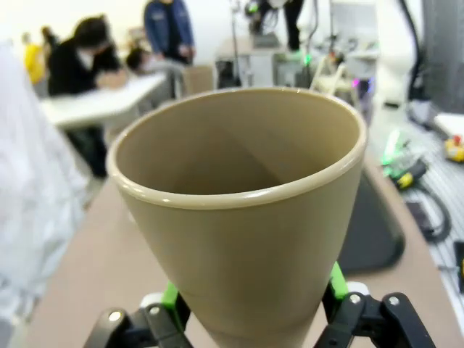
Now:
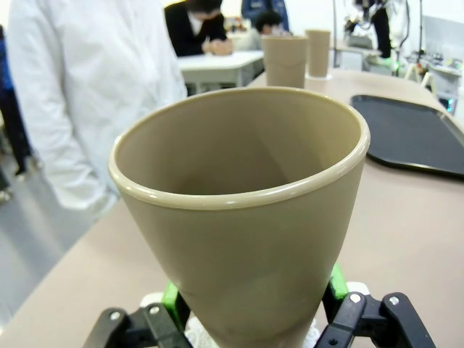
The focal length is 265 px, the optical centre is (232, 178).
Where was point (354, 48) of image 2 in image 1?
[261, 49]
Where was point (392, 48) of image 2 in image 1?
[301, 42]
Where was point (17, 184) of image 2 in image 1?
out of view
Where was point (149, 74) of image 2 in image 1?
[20, 178]
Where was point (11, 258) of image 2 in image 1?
out of view
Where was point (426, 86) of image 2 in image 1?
[341, 77]
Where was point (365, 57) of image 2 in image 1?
[273, 57]
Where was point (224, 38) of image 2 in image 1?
[116, 67]
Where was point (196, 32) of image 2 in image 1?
[88, 68]
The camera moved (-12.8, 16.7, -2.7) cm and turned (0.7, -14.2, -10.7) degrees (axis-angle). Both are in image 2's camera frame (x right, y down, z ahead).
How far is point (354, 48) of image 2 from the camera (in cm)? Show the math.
In image 1: (261, 49)
Lens distortion: too large to triangulate
Depth ≈ 175.6 cm
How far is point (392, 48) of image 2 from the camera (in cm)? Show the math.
In image 1: (301, 42)
Lens distortion: too large to triangulate
Depth ≈ 171.7 cm
